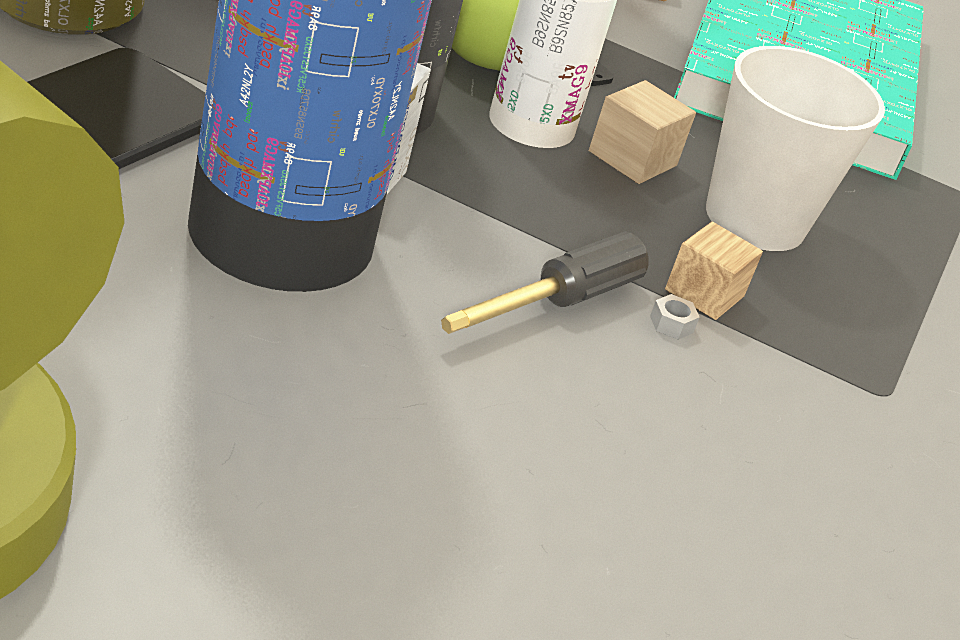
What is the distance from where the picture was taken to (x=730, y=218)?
2.725ft

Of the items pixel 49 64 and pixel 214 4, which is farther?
pixel 214 4

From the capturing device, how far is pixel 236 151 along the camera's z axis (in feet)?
2.235

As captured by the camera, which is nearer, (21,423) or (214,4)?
(21,423)

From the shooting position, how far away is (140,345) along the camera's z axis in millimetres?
667

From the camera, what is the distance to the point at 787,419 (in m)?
0.728

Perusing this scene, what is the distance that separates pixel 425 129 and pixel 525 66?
2.48 inches

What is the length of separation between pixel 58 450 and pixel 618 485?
233 millimetres

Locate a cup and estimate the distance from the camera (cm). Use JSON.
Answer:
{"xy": [785, 150], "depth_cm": 78.8}

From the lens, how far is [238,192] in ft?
2.267

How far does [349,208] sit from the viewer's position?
0.700 meters

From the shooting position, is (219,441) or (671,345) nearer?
(219,441)

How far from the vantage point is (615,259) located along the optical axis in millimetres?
755

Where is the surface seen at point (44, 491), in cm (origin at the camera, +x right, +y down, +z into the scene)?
(-14.9, 5.9, 54.6)

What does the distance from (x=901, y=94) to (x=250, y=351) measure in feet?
1.553

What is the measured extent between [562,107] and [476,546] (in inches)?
12.15

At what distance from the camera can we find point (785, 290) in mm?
810

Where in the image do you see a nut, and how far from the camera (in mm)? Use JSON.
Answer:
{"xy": [674, 316], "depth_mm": 753}

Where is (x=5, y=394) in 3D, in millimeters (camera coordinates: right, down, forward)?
(-172, 27, 577)
